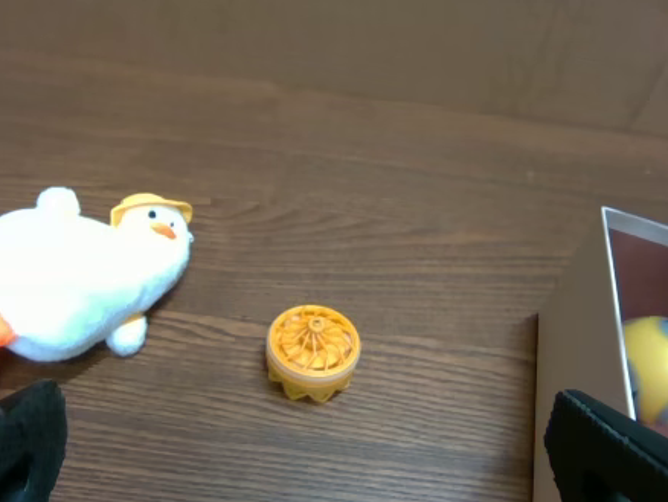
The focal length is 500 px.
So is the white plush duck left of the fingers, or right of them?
left

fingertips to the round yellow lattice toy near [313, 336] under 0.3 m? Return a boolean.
True

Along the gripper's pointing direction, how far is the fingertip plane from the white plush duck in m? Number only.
0.130

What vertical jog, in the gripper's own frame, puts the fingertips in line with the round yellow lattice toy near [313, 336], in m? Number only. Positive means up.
-0.101

